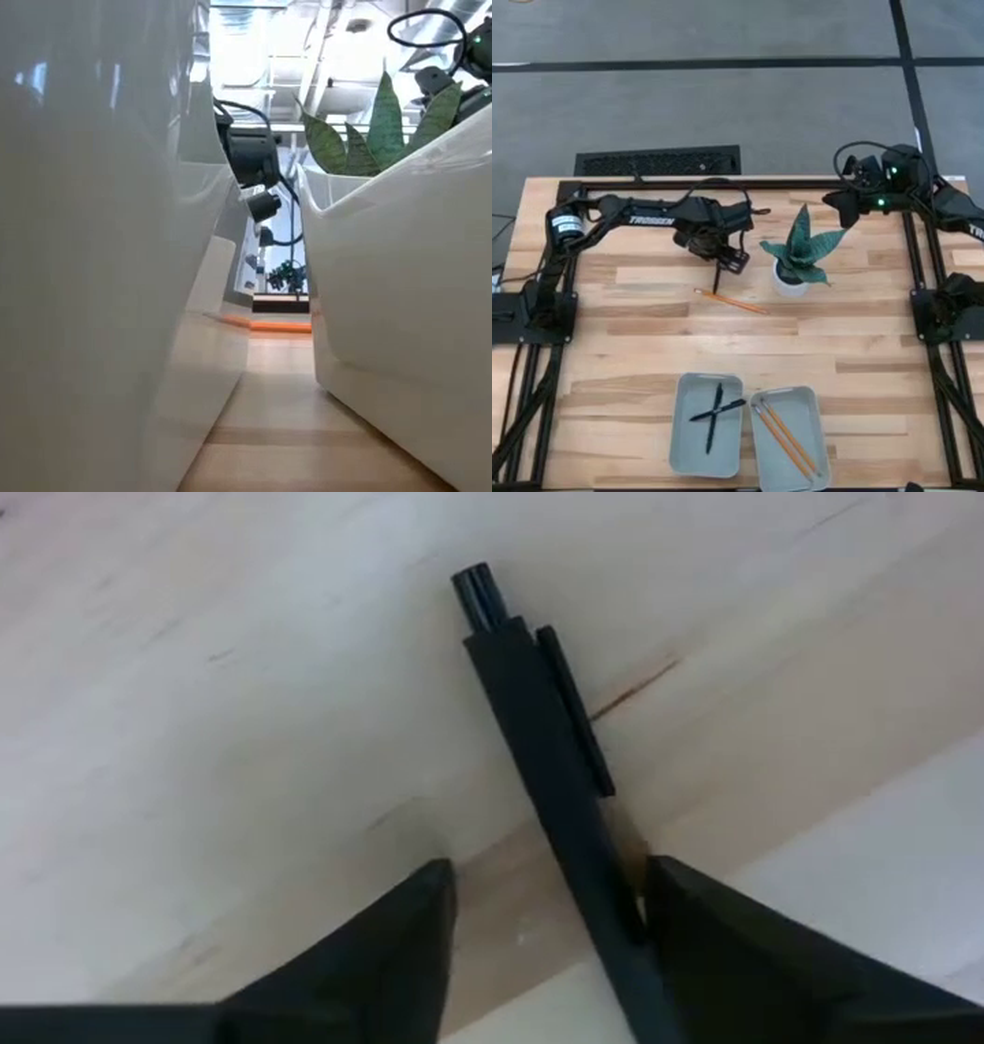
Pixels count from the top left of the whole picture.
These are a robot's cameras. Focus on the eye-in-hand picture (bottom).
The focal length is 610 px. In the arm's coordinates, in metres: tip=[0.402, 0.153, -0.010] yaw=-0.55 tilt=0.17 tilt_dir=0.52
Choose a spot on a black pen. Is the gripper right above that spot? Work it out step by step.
Black pen: at (544, 758)
Spot straight below the gripper: (545, 885)
Error right in the picture ≈ -0.002 m
Error up in the picture ≈ 0.025 m
Picture right, in the arm's axes = (cos(yaw), sin(yaw)) = (cos(-0.55), sin(-0.55)) = (0.853, -0.523)
Picture up, in the arm's axes = (-sin(yaw), cos(yaw)) = (0.523, 0.853)
Move = error right · picture right + error up · picture up = -0.002 · (0.853, -0.523) + 0.025 · (0.523, 0.853) = (0.011, 0.022) m
Goal = tip + move = (0.402, 0.153) + (0.011, 0.022) = (0.413, 0.175) m
Distance to move = √(0.011² + 0.022²) = 0.025 m
Lined up (within 0.02 m)? 0.025 ≥ 0.02, so no
